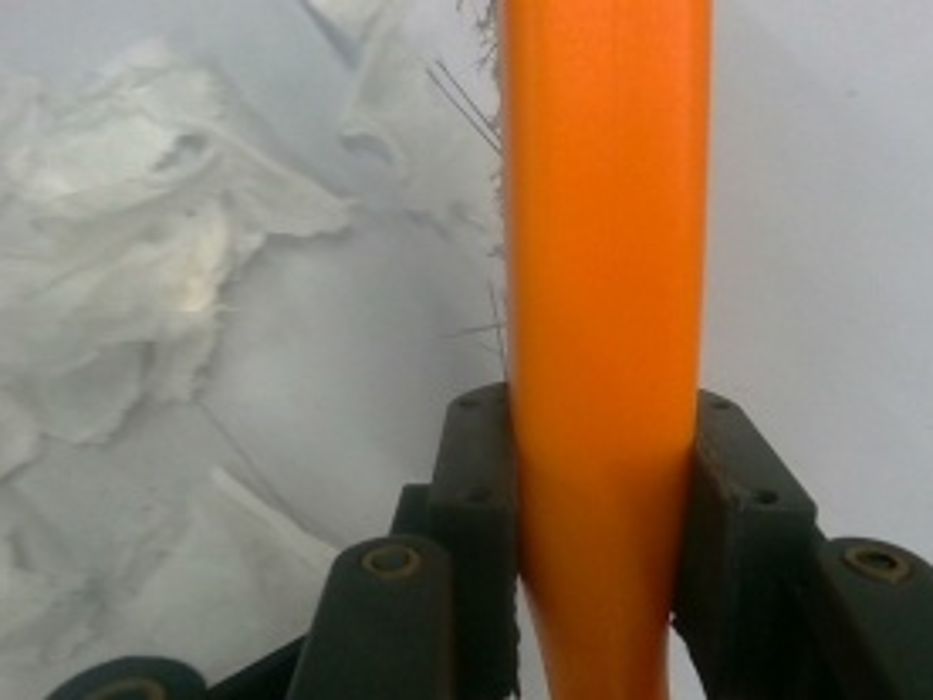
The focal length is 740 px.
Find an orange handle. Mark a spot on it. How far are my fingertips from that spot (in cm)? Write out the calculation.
Where the fingertips would meet: pixel (580, 447), depth: about 11.2 cm
Orange handle: pixel (606, 59), depth: about 7.6 cm
Ahead = object depth - fingertip depth = 7.6 - 11.2 = -3.6 cm
Right of the fingertips: about 0.0 cm
Down from the fingertips: about -4.2 cm
Distance = sqrt(ahead^2 + right^2 + down^2) = sqrt((-3.6)^2 + 0.0^2 + (-4.2)^2) = 5.5 cm
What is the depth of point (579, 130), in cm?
7.8
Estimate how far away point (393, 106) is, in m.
0.204
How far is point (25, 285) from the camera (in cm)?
18.8
